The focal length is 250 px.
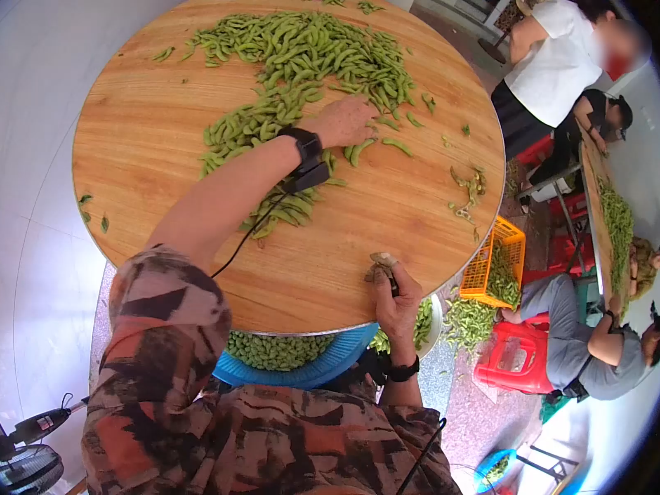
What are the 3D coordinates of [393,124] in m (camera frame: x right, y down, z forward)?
(0.134, -0.244, 0.455)

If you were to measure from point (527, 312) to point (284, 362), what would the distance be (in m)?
1.31

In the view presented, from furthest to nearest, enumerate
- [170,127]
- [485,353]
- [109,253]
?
[485,353] → [170,127] → [109,253]

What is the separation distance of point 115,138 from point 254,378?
559 millimetres

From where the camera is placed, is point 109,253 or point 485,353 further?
point 485,353

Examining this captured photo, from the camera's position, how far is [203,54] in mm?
411

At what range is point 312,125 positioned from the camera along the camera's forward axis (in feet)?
1.05

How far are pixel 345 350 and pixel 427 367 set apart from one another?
996 millimetres

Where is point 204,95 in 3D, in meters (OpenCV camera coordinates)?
(-0.248, -0.310, 0.400)

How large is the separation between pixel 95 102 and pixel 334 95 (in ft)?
2.00

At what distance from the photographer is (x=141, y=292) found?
161 mm

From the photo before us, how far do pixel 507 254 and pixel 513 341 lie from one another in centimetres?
64.7

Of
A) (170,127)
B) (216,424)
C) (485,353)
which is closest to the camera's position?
(216,424)

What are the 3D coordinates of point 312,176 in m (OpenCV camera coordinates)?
(-0.023, -0.095, 0.329)

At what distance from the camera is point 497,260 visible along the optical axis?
1254mm

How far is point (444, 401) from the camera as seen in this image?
3.796 feet

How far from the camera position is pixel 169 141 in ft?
1.21

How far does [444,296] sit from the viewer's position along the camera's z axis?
1.24 meters

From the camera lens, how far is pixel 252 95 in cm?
41.1

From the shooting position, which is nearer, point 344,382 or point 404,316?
point 404,316

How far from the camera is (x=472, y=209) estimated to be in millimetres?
456

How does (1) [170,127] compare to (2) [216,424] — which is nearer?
(2) [216,424]

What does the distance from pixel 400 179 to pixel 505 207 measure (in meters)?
1.49
